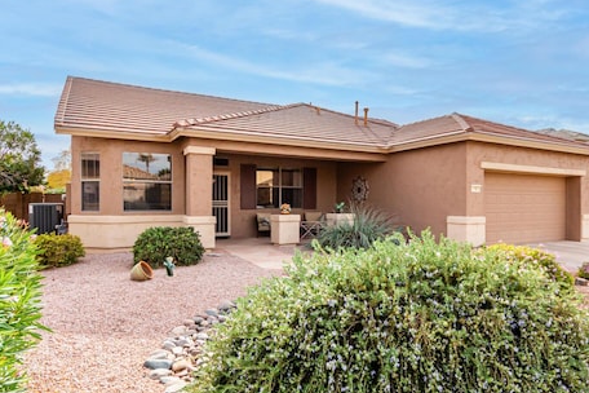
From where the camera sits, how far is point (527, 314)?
6.58 ft

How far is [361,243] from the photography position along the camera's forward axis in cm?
1086

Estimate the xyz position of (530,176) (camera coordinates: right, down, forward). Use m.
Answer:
(7.78, -0.66, 13.01)

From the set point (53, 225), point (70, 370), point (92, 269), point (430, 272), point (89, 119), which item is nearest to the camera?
point (430, 272)

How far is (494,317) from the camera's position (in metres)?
1.97

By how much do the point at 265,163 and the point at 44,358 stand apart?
37.5 ft

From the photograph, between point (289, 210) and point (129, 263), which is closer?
point (129, 263)

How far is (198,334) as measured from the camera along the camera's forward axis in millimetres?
5331

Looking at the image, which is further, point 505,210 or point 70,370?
point 505,210

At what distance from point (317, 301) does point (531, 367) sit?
1079mm

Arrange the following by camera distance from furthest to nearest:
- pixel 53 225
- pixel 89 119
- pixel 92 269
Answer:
pixel 53 225 > pixel 89 119 > pixel 92 269

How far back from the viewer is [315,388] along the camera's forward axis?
1.94 meters

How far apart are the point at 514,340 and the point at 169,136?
11470 millimetres

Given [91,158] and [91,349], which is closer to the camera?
[91,349]

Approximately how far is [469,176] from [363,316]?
10.2 metres

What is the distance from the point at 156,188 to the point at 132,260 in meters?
3.09

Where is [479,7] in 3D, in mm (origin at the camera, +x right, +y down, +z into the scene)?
(4977, -5078, 10488)

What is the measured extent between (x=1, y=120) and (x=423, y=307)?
75.0ft

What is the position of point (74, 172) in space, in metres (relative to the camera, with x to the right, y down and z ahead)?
(-6.27, -0.70, 12.13)

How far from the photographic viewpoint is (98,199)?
12.1 m

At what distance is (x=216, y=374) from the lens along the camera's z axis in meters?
2.24

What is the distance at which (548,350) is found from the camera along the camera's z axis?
199 centimetres

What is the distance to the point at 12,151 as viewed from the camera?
63.8ft
